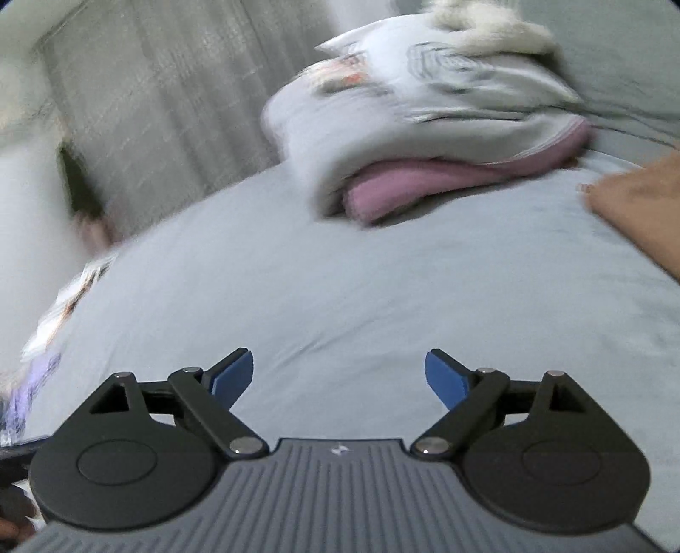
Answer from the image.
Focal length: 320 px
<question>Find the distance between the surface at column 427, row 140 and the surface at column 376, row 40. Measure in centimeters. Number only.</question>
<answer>23.2</answer>
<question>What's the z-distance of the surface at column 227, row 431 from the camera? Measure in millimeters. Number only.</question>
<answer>61</answer>
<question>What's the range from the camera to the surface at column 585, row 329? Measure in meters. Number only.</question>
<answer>0.195</answer>
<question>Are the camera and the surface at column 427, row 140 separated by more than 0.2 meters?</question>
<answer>yes</answer>
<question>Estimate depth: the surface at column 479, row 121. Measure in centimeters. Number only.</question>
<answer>39.2</answer>
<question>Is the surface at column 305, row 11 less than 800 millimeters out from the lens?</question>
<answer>no</answer>
